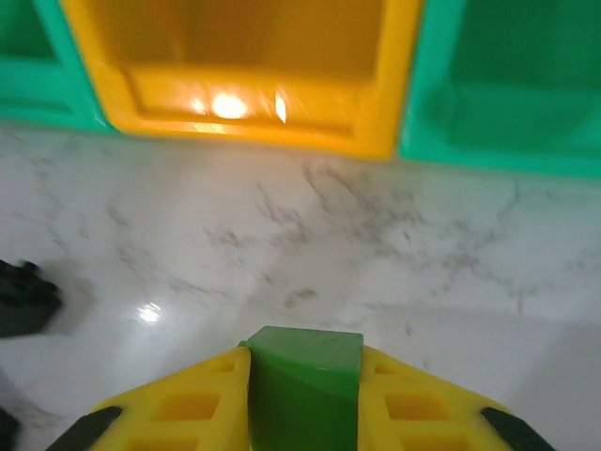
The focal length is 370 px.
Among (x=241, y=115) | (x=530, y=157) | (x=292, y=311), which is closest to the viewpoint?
(x=530, y=157)

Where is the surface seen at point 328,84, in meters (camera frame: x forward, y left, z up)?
(0.127, -0.010, 0.050)

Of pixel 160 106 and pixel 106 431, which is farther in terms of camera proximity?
pixel 160 106

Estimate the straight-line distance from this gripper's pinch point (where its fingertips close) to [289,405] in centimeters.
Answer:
1.3

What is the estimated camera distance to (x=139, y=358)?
0.563 feet

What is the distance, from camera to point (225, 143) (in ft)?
0.601

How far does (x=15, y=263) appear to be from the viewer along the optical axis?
0.191 metres

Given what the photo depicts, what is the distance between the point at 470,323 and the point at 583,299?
0.045 metres

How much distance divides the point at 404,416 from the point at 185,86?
130 millimetres

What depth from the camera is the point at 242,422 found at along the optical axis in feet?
0.226

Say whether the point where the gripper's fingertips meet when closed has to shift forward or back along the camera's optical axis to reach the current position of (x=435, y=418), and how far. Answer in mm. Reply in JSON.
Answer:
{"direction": "back", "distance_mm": 23}

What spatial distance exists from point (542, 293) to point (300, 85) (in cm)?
12.7

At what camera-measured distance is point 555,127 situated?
11.4 cm

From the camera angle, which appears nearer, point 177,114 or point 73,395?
point 177,114

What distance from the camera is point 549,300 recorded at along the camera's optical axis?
5.85 inches

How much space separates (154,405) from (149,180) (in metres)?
0.142

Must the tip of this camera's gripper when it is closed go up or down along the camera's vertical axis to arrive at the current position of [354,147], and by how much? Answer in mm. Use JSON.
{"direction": "up", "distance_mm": 66}

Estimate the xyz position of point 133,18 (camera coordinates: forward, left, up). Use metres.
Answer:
(0.147, 0.067, 0.084)

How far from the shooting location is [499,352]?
0.148 m

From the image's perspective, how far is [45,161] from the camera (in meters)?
0.199

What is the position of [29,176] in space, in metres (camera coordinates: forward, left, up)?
(0.199, 0.147, 0.028)

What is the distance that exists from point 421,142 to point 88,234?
6.46 inches

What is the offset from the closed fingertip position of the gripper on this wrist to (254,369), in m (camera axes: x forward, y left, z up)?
(-0.010, 0.011, 0.004)

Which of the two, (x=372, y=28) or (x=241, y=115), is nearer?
(x=241, y=115)

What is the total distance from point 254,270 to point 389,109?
3.56 inches

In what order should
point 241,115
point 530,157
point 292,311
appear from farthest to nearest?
point 292,311
point 241,115
point 530,157

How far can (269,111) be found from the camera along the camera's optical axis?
5.47 inches
